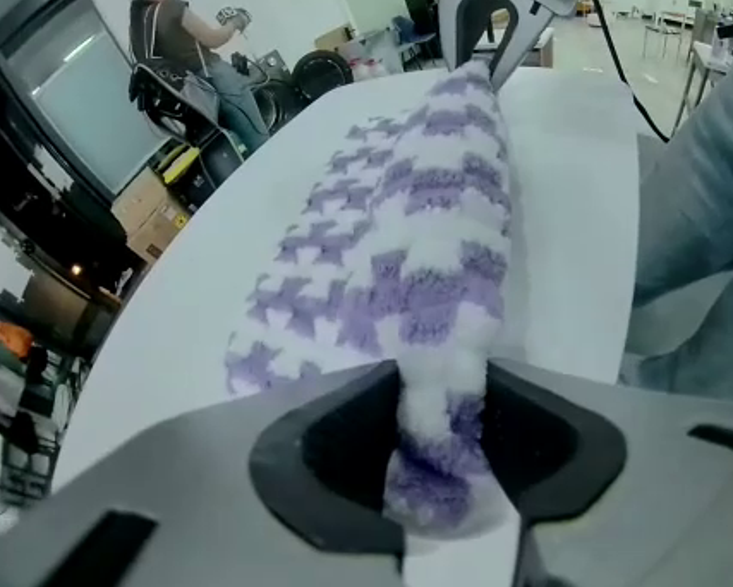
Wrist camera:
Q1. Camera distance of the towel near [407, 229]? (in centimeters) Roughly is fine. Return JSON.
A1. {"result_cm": 10}

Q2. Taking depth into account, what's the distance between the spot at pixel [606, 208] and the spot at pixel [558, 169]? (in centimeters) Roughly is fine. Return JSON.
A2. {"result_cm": 5}

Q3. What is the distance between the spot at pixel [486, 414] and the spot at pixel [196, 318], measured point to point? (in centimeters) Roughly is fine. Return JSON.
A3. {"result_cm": 26}

